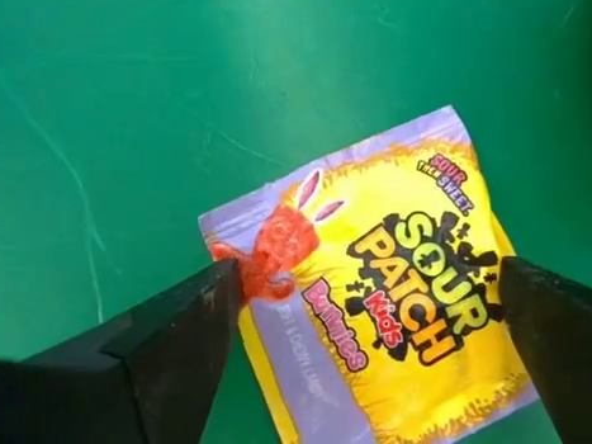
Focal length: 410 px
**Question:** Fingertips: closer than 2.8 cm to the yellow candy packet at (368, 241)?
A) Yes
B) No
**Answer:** A

